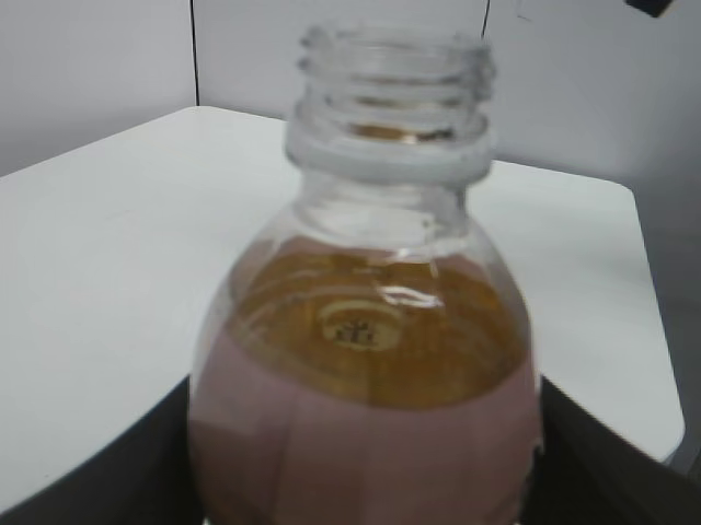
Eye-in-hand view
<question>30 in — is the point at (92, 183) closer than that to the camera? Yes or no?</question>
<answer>Yes</answer>
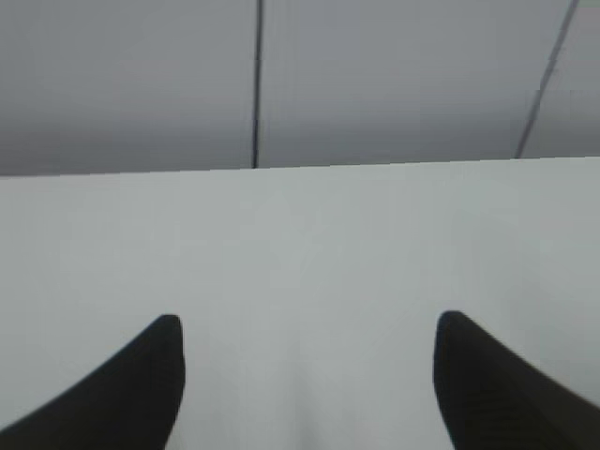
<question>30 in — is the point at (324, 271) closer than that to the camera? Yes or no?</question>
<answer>Yes</answer>
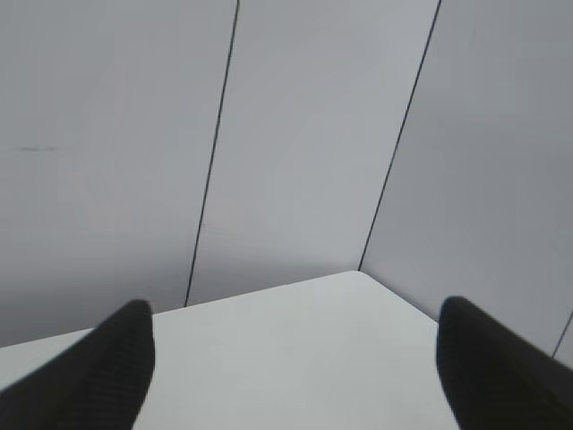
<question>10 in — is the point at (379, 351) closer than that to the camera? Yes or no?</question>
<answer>No</answer>
